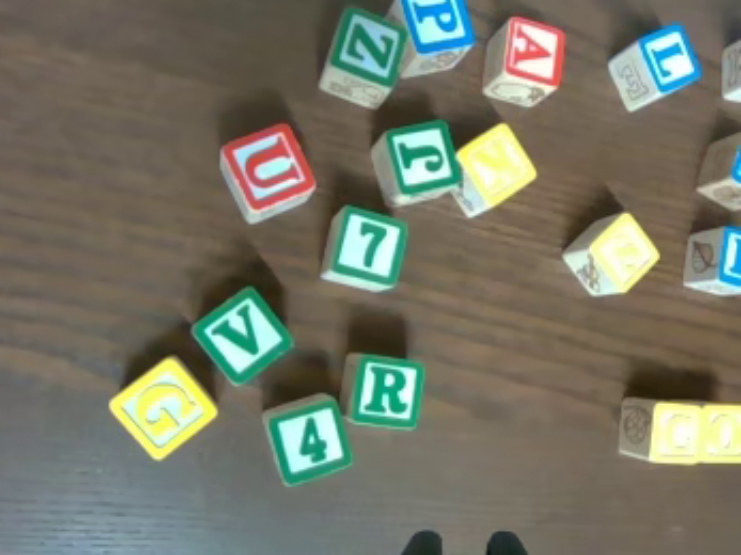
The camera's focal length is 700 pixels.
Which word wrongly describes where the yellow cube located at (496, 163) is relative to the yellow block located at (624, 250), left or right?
Right
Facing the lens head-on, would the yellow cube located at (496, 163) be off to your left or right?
Left
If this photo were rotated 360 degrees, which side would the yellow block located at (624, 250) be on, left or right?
Right
